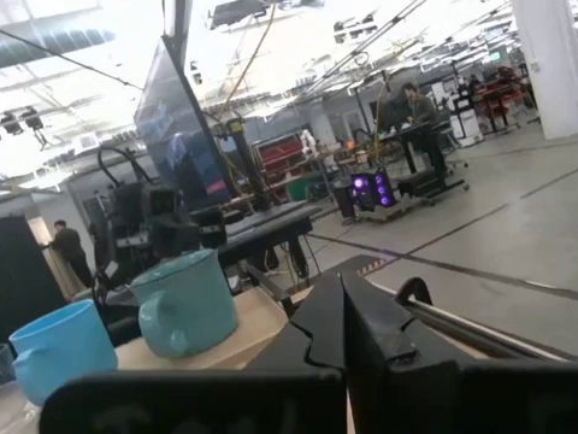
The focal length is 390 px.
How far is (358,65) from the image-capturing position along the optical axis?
5287 millimetres

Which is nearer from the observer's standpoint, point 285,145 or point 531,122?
point 285,145

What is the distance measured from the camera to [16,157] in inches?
168.65

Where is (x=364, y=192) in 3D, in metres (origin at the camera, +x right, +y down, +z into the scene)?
(0.950, -0.310, 4.899)

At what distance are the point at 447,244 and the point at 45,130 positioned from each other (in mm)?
4303

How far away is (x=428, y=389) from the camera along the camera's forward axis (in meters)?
0.050

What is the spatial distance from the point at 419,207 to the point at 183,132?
391.5 centimetres

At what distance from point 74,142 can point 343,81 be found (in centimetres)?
345.3

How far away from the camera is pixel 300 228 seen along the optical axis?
120.6 cm

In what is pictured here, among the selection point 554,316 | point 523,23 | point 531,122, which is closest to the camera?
point 554,316

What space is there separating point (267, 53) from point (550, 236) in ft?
12.464

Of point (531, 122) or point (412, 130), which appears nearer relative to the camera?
point (412, 130)

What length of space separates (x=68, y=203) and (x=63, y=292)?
1014 mm

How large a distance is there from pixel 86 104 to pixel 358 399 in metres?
5.013

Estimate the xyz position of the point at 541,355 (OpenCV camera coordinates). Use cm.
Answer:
(28.3, 15.4, 42.7)

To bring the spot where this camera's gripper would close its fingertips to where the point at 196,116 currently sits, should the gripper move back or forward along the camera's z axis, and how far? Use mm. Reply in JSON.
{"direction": "forward", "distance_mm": 838}

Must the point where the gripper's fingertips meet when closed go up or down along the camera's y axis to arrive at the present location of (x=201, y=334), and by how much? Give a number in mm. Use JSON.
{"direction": "down", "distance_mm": 108}

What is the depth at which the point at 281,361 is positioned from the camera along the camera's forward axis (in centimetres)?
6.0

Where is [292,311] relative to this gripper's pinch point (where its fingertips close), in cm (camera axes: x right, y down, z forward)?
(-0.9, 8.5, 32.0)

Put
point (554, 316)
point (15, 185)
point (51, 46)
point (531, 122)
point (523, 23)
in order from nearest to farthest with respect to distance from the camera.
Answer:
point (554, 316), point (51, 46), point (15, 185), point (523, 23), point (531, 122)

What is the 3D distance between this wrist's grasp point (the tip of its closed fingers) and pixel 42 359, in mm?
401

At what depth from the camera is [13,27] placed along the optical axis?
9.972 ft

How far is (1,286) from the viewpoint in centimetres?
363.4

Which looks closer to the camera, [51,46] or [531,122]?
[51,46]

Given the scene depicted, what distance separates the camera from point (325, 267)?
3.807 meters

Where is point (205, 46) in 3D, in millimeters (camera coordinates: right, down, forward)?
(-988, -2018, 4629)

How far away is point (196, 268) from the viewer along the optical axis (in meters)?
0.419
